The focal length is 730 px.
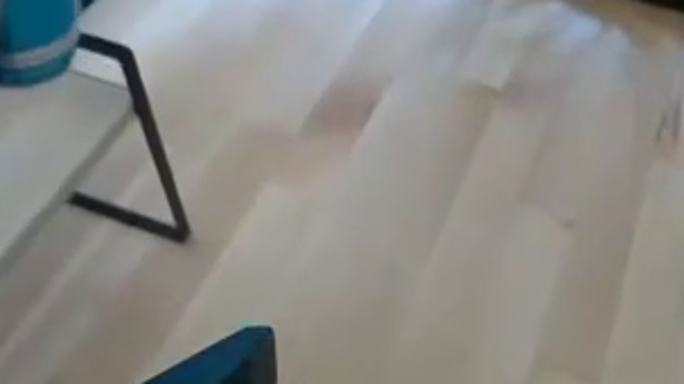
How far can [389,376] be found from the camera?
479 millimetres

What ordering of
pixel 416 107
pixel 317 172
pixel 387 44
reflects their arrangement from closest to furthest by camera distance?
1. pixel 317 172
2. pixel 416 107
3. pixel 387 44

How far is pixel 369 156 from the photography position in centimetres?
59.8

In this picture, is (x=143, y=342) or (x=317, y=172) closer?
(x=143, y=342)

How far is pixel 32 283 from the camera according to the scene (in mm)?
527

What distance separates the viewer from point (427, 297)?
517 millimetres

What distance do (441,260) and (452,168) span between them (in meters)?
0.091

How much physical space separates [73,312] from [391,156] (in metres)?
0.262

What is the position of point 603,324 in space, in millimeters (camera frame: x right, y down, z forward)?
(187, 94, 500)

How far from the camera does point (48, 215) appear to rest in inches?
15.34

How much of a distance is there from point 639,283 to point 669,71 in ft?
0.812

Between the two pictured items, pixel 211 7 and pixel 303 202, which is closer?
pixel 303 202

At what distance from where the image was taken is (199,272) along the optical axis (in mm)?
531

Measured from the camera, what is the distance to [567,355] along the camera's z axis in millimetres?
486

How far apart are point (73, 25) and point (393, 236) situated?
0.313 meters

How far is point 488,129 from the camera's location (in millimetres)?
616

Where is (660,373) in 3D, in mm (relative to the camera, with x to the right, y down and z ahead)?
(219, 125, 476)

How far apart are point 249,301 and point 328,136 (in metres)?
0.164

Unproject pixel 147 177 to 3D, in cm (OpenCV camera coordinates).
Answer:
(-14.7, -1.0, 58.4)

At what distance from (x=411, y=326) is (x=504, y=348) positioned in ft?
0.216

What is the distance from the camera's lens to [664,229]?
1.809 ft

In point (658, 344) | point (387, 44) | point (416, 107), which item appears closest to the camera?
point (658, 344)
